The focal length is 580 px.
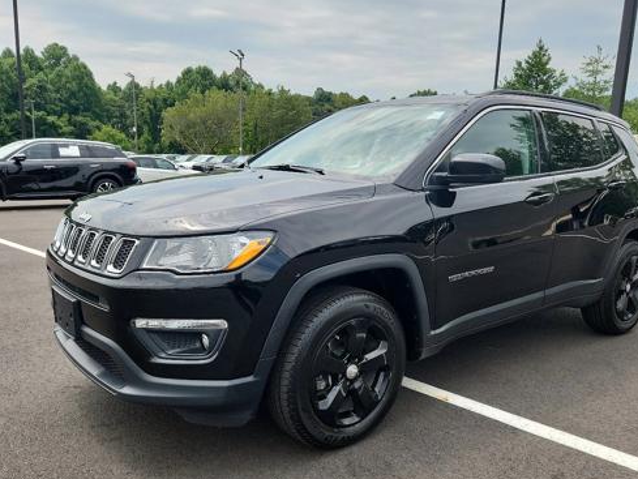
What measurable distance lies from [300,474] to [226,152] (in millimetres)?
64482

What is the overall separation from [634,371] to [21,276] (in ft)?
19.8

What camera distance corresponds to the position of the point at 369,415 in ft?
9.28

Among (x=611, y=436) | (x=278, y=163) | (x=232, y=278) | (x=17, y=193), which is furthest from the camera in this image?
(x=17, y=193)

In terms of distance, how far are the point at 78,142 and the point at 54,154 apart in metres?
0.70

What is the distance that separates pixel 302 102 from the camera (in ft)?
233

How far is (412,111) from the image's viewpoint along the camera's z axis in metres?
3.65

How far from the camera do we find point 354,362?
9.02 ft

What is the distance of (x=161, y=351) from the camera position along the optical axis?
2.40 m

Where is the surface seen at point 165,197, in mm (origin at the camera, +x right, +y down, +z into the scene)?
(-732, -197, 2813)

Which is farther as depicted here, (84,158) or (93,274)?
(84,158)

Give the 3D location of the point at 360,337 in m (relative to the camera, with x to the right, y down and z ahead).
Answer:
(0.20, 0.46, 2.73)

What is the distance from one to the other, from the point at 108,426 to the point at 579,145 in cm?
352

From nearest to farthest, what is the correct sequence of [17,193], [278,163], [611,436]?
1. [611,436]
2. [278,163]
3. [17,193]

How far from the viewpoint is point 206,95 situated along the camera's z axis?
7018cm

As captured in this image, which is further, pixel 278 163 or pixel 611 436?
pixel 278 163

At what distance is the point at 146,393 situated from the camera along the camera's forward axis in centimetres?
240

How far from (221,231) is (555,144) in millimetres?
2554

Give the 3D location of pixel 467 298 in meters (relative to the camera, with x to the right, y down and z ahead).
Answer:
(0.83, 0.33, 3.21)

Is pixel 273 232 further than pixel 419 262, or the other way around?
pixel 419 262

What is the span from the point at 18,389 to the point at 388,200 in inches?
95.3

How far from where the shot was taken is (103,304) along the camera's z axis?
2493 mm

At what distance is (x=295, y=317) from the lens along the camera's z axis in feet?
8.49
